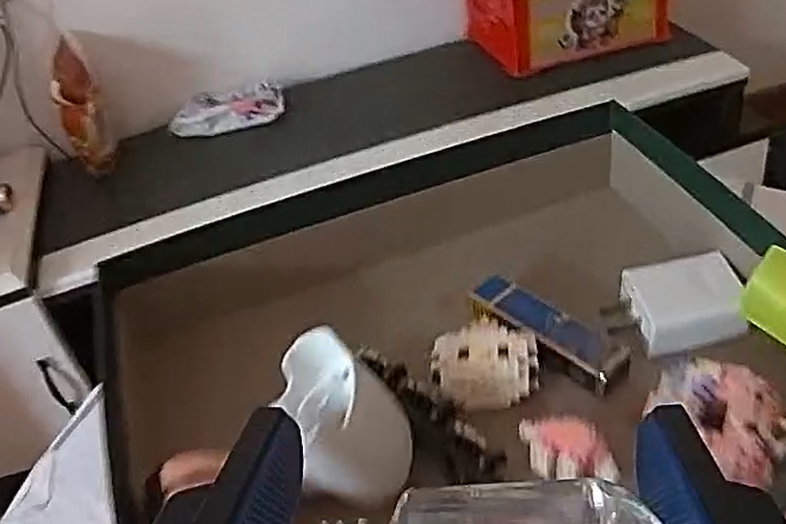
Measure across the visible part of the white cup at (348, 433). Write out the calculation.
True span: about 7.0 cm
Edges: (315, 329), (372, 508)
Span in pixels = sqrt((372 - 315)^2 + (508 - 329)^2) = 188 px
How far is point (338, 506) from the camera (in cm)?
26.5
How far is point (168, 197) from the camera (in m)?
1.021
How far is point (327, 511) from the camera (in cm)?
26.4
